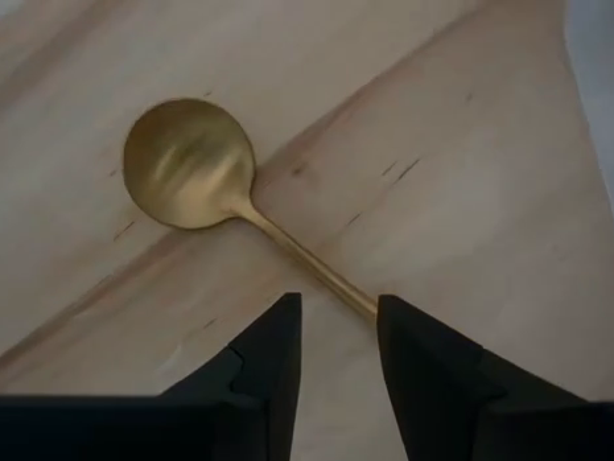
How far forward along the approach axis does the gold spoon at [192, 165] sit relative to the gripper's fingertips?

2.5 centimeters

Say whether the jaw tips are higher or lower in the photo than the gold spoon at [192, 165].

lower

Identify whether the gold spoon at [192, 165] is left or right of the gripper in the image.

left

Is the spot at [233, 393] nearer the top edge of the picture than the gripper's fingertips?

no

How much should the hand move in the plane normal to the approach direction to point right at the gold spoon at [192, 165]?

left by 4.3 centimeters, then up by 3.4 centimeters

